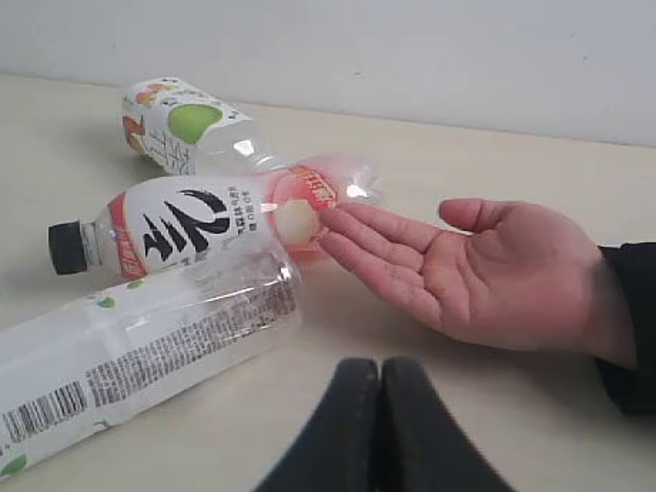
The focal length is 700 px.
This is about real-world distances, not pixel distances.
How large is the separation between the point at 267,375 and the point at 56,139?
36.3cm

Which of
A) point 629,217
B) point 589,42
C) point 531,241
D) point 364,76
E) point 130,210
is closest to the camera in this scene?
point 531,241

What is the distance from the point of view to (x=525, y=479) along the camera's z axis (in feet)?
1.11

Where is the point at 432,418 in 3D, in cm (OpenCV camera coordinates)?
(1.4, 2.3, 9.4)

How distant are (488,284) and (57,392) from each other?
20.4 cm

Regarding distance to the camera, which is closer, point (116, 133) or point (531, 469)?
point (531, 469)

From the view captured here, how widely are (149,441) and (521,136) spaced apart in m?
0.46

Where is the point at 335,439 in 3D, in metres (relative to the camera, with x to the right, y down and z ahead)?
(0.001, 0.024, 0.090)

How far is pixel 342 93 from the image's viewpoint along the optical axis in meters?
0.70

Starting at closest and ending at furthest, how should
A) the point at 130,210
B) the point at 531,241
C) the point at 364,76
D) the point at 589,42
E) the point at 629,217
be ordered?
the point at 531,241 < the point at 130,210 < the point at 629,217 < the point at 589,42 < the point at 364,76

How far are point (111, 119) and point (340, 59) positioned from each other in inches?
8.83

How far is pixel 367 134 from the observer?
0.67 m

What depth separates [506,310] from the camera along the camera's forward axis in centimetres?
33.6

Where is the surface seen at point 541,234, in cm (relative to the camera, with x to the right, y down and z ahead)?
(10.4, -0.6, 33.8)

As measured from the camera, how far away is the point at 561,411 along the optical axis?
37.5 centimetres

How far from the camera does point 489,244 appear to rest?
14.03 inches

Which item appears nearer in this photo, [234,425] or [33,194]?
[234,425]

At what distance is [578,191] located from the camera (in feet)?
1.91

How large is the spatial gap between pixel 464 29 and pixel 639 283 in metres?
0.38

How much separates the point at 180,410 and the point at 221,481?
0.168 feet

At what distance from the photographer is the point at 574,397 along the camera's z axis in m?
0.38

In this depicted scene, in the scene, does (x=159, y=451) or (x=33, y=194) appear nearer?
(x=159, y=451)

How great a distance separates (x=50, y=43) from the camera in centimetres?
73.8
